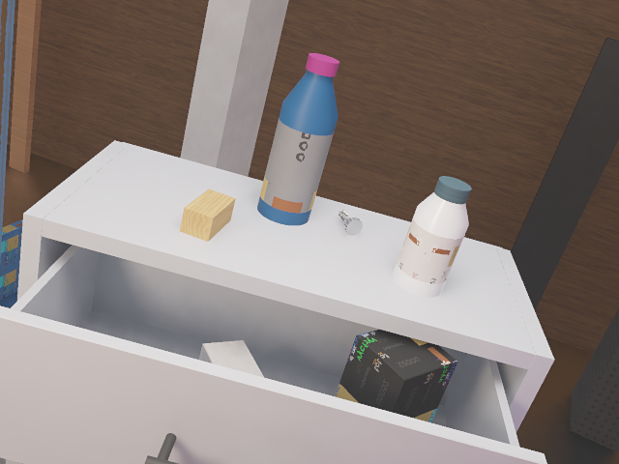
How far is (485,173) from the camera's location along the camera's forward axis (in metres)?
3.268

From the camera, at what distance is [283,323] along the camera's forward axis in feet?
2.270

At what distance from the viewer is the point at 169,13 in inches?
132.32

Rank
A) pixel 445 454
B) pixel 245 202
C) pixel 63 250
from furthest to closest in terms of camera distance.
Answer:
pixel 245 202 > pixel 63 250 > pixel 445 454

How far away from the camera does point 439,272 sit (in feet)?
1.940

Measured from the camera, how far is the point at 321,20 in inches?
125.46

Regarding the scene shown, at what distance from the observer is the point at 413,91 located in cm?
320.4

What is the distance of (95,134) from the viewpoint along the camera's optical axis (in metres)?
3.738

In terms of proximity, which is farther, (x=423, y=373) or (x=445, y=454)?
(x=423, y=373)

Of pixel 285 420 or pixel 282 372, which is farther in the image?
pixel 282 372

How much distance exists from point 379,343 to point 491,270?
0.195m

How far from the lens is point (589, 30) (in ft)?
9.560

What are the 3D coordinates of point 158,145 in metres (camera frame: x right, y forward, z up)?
(-0.850, 3.663, 0.486)

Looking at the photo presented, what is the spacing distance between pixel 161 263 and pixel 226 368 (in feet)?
0.434

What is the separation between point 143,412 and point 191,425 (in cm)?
3.7

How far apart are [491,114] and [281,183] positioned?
2721mm

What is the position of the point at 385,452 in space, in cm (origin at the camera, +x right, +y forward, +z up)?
(5.5, 47.6, -16.1)

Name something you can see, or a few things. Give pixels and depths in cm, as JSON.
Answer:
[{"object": "block", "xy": [207, 215], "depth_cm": 58.1}]
